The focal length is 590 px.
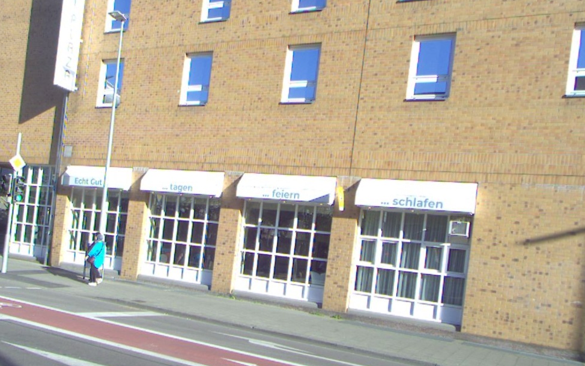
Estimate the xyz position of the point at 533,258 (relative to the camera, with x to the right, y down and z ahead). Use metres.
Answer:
(5.95, 1.85, 15.72)

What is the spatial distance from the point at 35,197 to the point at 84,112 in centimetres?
407

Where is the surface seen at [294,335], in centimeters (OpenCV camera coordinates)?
(4, 320, 1285)

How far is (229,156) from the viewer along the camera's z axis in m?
19.6

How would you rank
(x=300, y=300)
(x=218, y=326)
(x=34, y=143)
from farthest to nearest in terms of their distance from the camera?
(x=34, y=143) → (x=300, y=300) → (x=218, y=326)

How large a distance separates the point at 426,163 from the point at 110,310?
9.35 m

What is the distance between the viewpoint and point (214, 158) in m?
19.8

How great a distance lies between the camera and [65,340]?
8.39 metres

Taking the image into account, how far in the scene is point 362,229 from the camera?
18.0 meters

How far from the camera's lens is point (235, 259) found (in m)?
19.0

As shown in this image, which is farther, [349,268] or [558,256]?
[349,268]

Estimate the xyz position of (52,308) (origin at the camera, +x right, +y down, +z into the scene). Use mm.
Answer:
(-5071, 2519, 11824)

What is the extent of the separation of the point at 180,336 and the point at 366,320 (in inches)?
301

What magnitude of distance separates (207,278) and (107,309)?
6.56 metres

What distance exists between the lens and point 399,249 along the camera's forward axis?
56.6 feet

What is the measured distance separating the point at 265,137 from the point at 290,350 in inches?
361

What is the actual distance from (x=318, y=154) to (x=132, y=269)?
7732 mm

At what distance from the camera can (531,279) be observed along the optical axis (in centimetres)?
1563

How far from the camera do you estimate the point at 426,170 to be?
17092 mm

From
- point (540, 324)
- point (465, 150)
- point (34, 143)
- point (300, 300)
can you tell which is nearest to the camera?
point (540, 324)

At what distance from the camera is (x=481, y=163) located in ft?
54.3

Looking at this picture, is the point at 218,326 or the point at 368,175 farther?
the point at 368,175

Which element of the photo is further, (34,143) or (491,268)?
(34,143)
